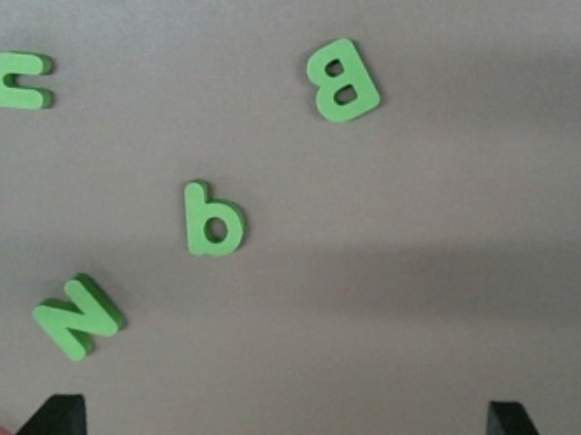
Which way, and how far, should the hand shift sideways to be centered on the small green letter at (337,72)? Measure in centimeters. right 1.3 cm
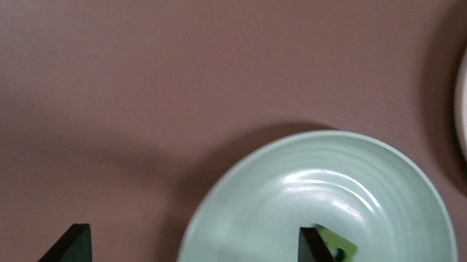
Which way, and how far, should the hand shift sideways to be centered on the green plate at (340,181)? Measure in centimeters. right 9.9 cm
